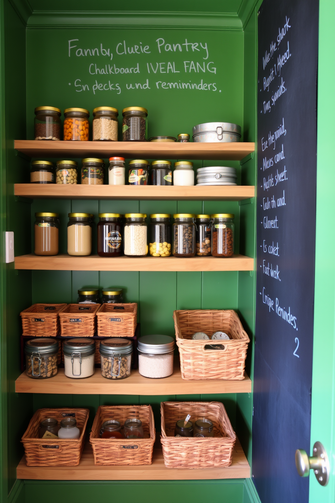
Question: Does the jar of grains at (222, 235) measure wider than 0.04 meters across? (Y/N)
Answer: Y

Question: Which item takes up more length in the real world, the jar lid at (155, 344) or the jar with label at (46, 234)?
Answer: The jar with label, I'd say.

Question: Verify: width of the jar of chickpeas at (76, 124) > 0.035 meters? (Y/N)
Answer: Y

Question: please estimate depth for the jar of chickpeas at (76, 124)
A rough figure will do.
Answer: 1.6 meters from the camera.

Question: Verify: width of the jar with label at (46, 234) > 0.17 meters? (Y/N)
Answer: N

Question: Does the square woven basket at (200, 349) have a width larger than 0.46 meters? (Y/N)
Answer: N

